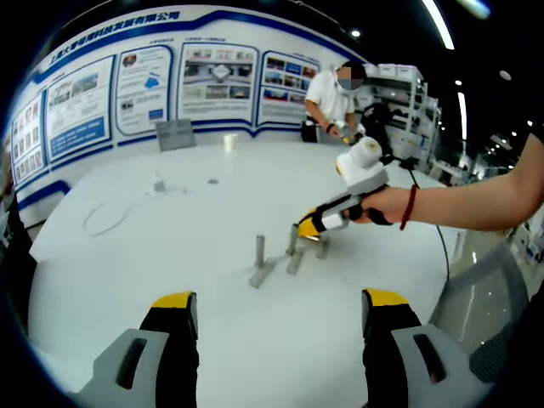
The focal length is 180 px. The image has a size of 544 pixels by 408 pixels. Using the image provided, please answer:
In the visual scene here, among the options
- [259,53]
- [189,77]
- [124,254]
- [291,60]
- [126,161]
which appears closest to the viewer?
[124,254]

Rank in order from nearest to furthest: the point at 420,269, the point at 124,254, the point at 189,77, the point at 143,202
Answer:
the point at 124,254, the point at 420,269, the point at 143,202, the point at 189,77

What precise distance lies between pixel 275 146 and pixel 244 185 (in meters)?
0.650

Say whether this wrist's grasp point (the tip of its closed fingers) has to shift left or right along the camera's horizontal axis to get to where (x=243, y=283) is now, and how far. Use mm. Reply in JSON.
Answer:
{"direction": "left", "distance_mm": 50}

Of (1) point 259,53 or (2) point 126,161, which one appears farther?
(1) point 259,53

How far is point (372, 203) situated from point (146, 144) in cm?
225.6

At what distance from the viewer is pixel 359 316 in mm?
194

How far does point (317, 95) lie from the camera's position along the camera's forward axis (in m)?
1.249

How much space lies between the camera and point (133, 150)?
1.533m

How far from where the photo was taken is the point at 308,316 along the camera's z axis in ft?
0.645

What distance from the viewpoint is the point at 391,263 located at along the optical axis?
282 mm

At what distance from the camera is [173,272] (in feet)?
0.756

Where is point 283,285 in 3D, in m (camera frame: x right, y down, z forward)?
(0.010, 0.109, 0.240)

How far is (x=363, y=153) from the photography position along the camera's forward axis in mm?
214

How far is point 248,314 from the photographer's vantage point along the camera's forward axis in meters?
0.193

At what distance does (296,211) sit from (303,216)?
25mm

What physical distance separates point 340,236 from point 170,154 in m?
0.904

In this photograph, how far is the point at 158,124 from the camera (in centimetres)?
134.4

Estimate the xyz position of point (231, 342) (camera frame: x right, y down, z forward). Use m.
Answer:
(-0.050, 0.151, 0.157)

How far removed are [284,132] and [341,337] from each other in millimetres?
2644

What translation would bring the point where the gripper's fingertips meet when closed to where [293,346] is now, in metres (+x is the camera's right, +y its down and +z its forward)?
(0.016, 0.098, 0.045)

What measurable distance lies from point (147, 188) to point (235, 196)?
0.987 ft

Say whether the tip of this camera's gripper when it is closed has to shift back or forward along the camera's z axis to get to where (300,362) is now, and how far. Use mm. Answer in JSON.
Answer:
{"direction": "forward", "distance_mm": 26}

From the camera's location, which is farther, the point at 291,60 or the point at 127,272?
the point at 291,60

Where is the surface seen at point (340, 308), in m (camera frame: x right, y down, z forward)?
(0.087, 0.136, 0.208)

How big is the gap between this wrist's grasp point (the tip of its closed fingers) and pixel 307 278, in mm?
152

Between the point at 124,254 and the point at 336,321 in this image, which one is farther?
the point at 124,254
